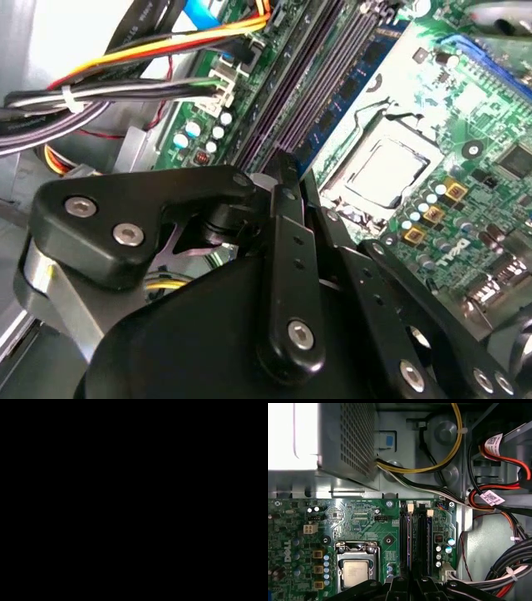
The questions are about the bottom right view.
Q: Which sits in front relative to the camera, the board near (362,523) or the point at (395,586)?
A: the point at (395,586)
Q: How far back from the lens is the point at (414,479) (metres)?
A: approx. 0.197 m
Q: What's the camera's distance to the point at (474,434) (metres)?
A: approx. 0.189 m
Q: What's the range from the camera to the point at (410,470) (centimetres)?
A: approx. 16.7 cm
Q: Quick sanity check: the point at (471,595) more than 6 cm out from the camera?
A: yep
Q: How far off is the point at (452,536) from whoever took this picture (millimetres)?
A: approx. 192 mm
